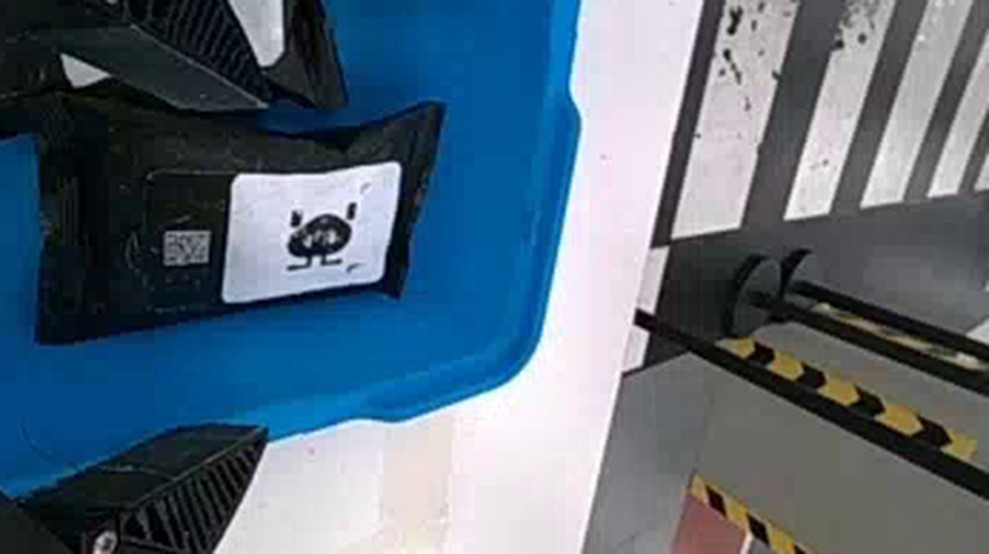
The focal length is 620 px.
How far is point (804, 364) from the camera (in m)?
2.241
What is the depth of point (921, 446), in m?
1.267
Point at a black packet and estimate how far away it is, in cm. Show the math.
Location: (215, 218)
Edge pixels: (45, 221), (432, 165)
Apparent span = sqrt((432 - 45)^2 + (221 - 165)^2) = 391 px
Physical span: about 13.2 cm
Distance = focal length * physical span / apparent span = 620 * 13.2 / 391 = 20.9 cm
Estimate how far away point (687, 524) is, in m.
2.742
